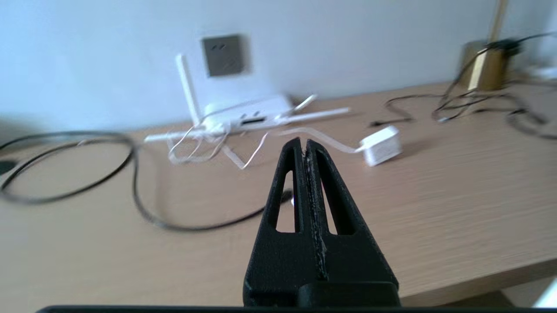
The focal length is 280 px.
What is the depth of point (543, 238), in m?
0.335
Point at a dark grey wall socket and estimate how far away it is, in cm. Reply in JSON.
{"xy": [221, 47], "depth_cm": 65.3}
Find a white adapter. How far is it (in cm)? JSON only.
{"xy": [380, 147], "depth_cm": 46.9}
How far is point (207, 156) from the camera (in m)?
0.548
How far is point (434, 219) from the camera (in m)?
0.371
